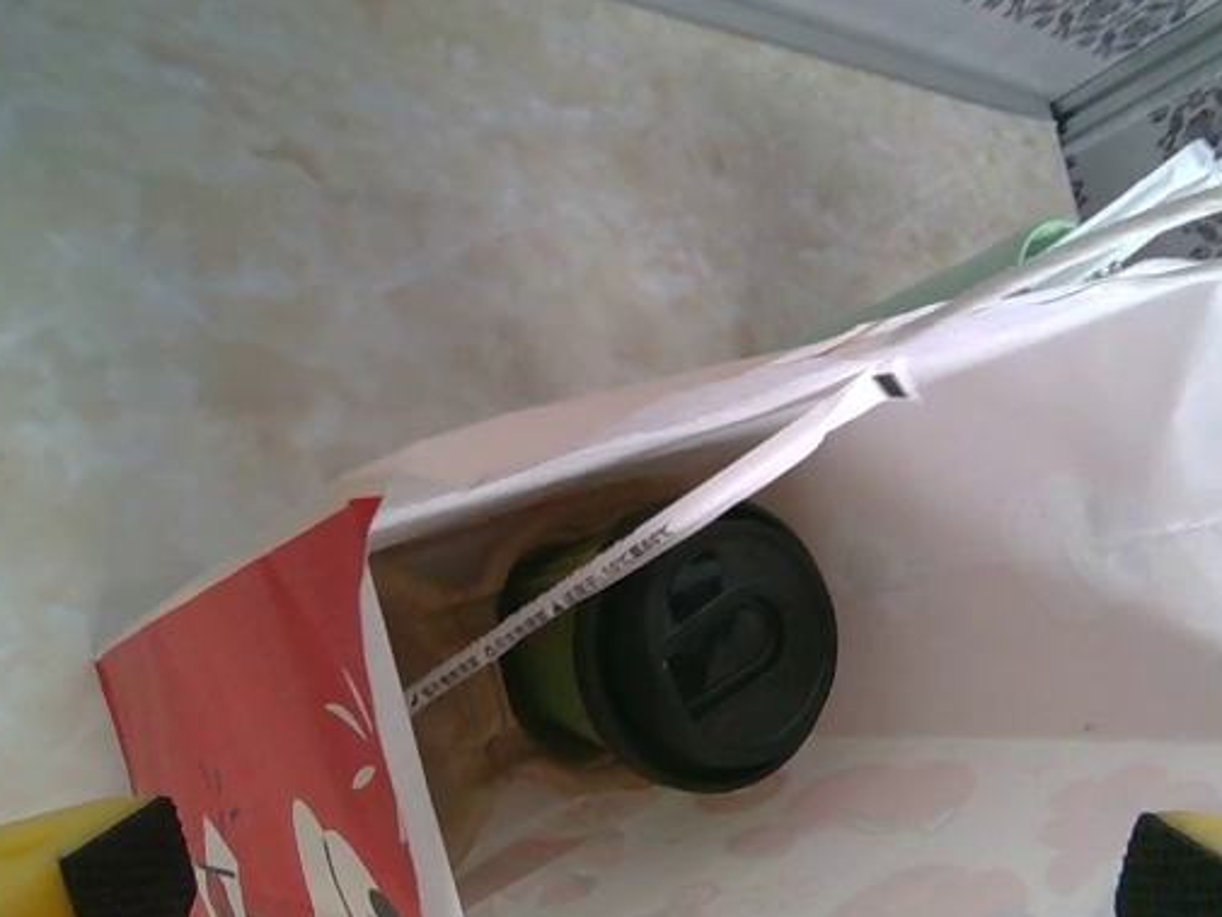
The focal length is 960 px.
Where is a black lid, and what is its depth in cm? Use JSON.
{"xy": [707, 649], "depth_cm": 26.8}
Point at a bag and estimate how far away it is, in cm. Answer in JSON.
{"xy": [1063, 485], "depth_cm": 25.0}
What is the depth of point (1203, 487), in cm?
22.6
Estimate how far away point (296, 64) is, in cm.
37.3
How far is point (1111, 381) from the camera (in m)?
0.23
